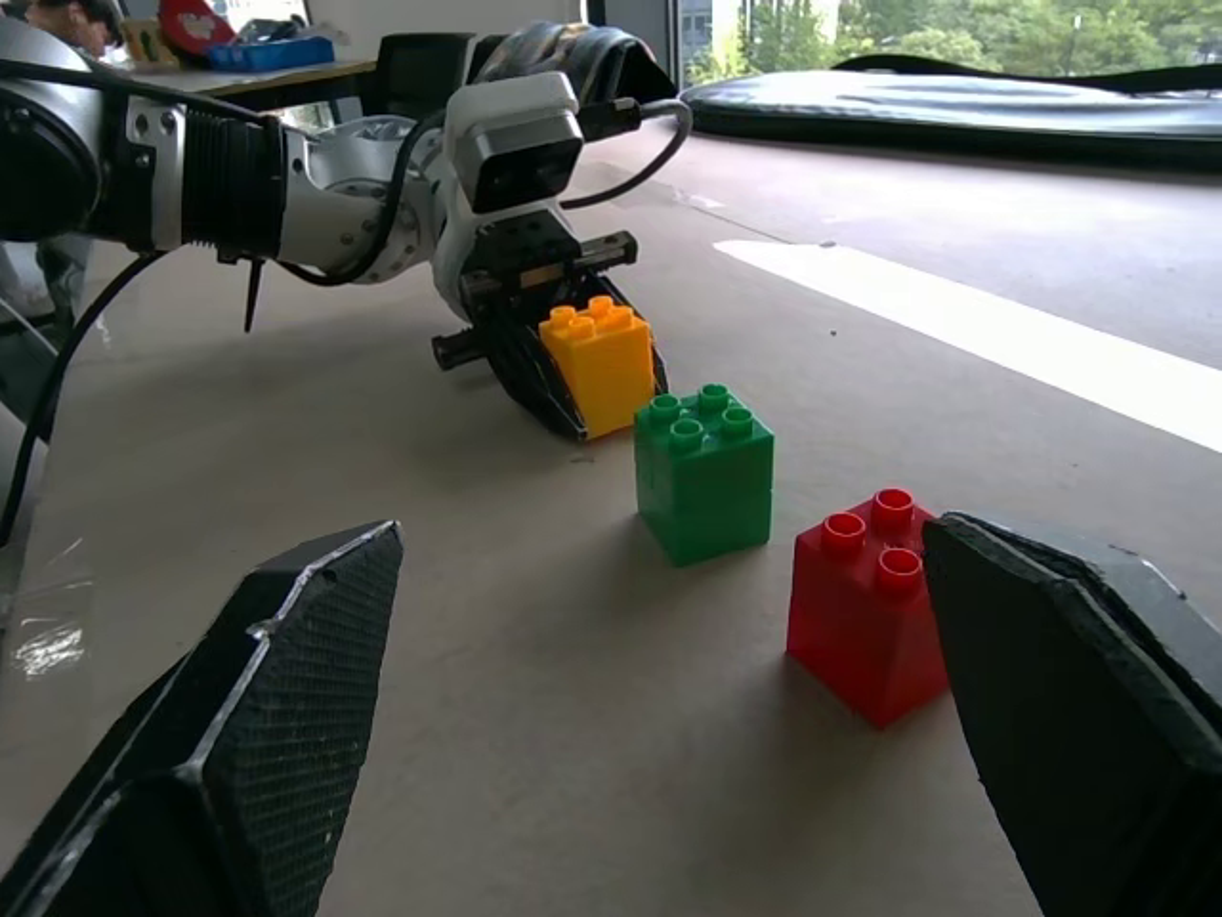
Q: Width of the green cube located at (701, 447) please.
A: ~0.041 m.
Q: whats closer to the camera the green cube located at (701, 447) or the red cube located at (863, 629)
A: The red cube.
